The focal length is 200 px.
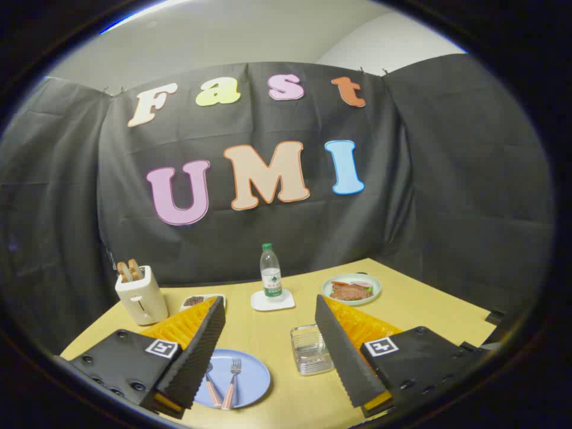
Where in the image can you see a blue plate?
[254,376]

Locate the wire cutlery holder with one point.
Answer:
(308,350)

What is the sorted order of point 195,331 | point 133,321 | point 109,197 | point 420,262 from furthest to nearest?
point 420,262 → point 109,197 → point 133,321 → point 195,331

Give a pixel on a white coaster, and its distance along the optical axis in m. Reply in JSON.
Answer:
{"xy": [273, 301], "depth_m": 0.575}

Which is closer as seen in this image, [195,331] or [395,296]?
[195,331]

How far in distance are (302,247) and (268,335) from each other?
489 mm

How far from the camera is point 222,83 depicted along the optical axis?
720 mm

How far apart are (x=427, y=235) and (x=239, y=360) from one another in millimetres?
1055

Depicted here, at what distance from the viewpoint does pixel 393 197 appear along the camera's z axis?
892 mm

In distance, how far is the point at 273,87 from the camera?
0.77 m

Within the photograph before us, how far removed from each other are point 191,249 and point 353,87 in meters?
1.29

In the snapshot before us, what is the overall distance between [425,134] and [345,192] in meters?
0.60

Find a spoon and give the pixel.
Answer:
(211, 387)

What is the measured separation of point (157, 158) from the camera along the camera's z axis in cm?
69.5

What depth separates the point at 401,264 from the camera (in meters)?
0.95

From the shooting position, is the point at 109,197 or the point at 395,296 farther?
the point at 109,197

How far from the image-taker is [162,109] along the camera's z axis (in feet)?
2.22

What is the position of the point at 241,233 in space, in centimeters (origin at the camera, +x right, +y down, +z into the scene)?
(-18.3, 9.1, 79.0)

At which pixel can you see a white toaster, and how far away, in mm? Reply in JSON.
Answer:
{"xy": [141, 295], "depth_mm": 390}

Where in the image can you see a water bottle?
(270, 273)

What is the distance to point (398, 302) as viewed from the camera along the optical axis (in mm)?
452

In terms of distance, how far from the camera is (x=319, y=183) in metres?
0.84

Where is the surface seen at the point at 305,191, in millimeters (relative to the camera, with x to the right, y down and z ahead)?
(86, -113, 828)
